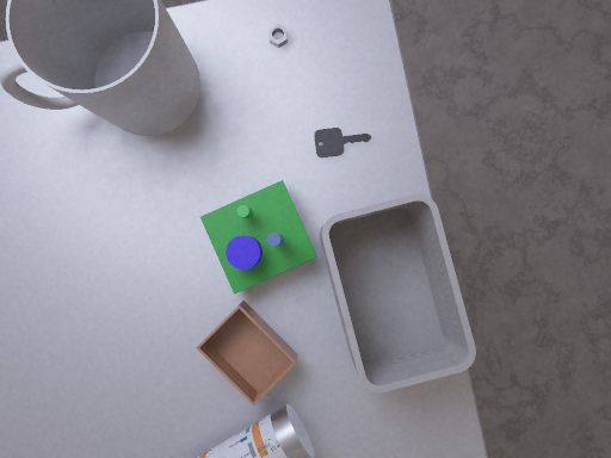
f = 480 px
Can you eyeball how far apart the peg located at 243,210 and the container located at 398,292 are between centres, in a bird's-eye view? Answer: Around 5 in.
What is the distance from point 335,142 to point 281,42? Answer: Around 4 in.
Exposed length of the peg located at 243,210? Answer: Around 1 in.
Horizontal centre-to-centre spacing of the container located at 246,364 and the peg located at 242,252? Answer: Around 3 in.
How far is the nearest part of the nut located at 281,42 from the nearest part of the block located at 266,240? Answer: Around 5 in.
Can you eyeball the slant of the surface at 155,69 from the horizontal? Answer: Around 90 deg.
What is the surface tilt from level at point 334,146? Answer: Around 0 deg.
